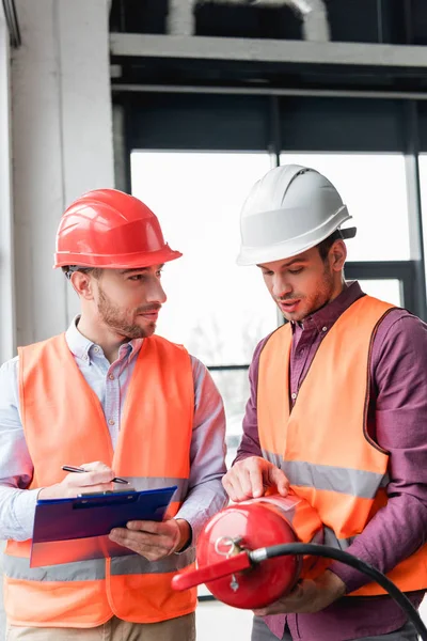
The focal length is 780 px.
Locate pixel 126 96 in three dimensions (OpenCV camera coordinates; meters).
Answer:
(-0.50, -1.28, 4.45)

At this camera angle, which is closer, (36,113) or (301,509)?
(301,509)

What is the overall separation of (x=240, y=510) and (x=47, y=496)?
1.80 feet

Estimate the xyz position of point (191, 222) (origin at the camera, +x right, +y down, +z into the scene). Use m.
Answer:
(-0.13, -0.57, 4.56)

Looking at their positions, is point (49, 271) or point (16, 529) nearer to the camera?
point (16, 529)

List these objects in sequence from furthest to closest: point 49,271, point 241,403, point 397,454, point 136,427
point 241,403 → point 49,271 → point 136,427 → point 397,454

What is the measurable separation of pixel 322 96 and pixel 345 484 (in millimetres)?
3529

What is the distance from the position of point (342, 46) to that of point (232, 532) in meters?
3.77

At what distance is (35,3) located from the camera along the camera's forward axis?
399 centimetres

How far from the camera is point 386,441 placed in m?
1.64

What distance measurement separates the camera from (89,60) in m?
4.03

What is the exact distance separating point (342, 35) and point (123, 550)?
147 inches

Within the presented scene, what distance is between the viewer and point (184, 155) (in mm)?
4562

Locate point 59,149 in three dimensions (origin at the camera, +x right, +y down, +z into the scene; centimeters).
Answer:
(-78, -87, 393)

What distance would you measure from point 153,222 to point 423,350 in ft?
2.69

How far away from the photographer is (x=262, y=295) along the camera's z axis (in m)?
4.59

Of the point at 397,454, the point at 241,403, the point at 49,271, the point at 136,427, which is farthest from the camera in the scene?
the point at 241,403

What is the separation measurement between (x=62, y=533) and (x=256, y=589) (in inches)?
19.4

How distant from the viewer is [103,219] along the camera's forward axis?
6.63ft

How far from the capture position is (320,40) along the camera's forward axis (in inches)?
178

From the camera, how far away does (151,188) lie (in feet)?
14.7

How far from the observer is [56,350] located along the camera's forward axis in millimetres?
2049
